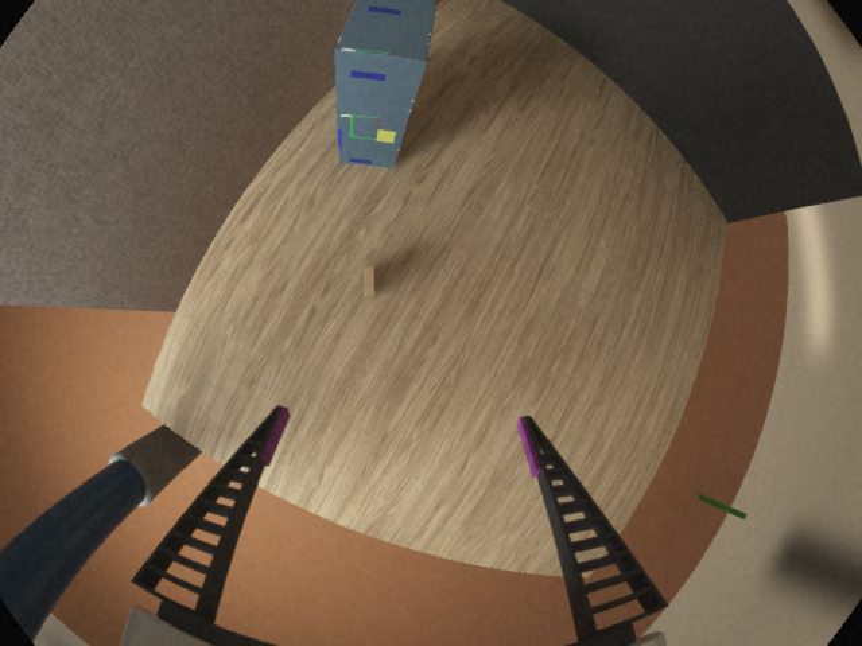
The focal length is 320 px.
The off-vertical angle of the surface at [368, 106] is 0°.
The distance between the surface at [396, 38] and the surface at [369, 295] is 247 millimeters.
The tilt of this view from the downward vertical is 13°.
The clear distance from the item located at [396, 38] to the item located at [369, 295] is 141 millimeters.
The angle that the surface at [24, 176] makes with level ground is 90°.
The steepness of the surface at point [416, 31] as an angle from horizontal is 0°.
